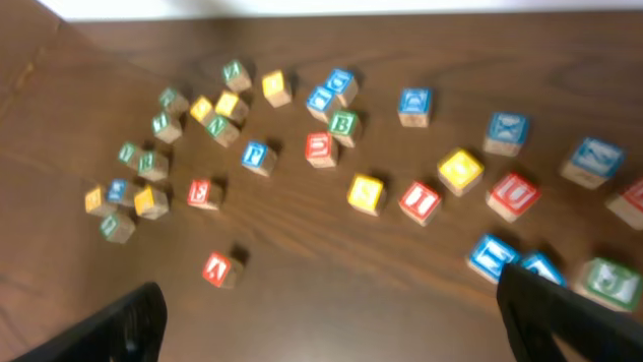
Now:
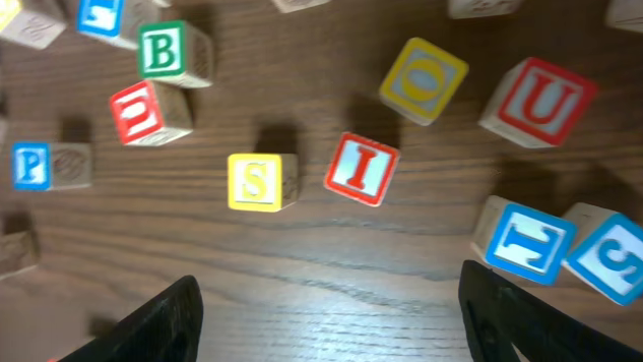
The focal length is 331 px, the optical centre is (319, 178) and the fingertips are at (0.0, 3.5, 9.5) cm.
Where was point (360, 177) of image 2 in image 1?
[418, 205]
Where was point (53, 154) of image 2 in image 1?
[266, 152]
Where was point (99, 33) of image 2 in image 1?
[315, 109]
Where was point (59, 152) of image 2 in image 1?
[268, 153]
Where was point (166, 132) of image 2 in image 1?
[326, 160]
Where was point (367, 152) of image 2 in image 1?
[424, 193]
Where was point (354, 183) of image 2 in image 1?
[414, 207]
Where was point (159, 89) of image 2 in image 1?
[332, 140]
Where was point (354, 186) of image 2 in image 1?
[413, 208]
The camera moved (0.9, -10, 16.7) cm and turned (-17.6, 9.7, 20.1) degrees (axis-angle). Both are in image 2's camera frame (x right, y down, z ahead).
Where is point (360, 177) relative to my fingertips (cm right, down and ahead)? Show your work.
Match in image 1: (418, 205)
Lens distortion: small
Corrected for the turn = (418, 205) rotated by (17.6, -9.7, -20.1) degrees = (348, 78)
Parallax in y = 78 - 177 = -99 px
Pixels from centre = 78 - 178 = -100 px
Depth = (focal length × move down - pixels from centre × move ahead) / parallax = (331 × (-10) - (-100) × 16.7) / (-99) = (-3310 - (-1670)) / (-99) = -1640 / (-99) = 16.6 cm
Right of the camera = (x - centre x) × depth / focal length = (360 - 319) × 16.6 / 331 = 2.1 cm
Down from the camera = (y - centre y) × depth / focal length = (177 - 178) × 16.6 / 331 = -0.1 cm
Offset = (right, down, depth) - fingertips = (2.1, -0.1, 16.6) - (0.0, 3.5, 9.5) = (2.1, -3.6, 7.1) cm
If I closed now, would that point be between the fingertips? no
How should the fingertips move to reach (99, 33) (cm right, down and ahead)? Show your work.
Match in image 1: (315, 109)
Lens distortion: small
Corrected for the turn = (315, 109) rotated by (17.6, -9.7, -20.1) degrees = (208, 8)
Parallax in x = 208 - 99 = 109 px
Pixels from centre = 208 - 319 = -111 px
Depth = (focal length × move right - pixels from centre × move ahead) / parallax = (331 × 0.9 - (-111) × 16.7) / 109 = (297.9 - (-1853.7)) / 109 = 2151.6 / 109 = 19.7 cm
Right of the camera ≈ -13.3 cm
Down from the camera ≈ -8.8 cm
Offset = (right, down, depth) - fingertips = (-13.3, -8.8, 19.7) - (0.0, 3.5, 9.5) = (-13.3, -12.3, 10.2) cm
If I closed now, would that point be between the fingertips? no
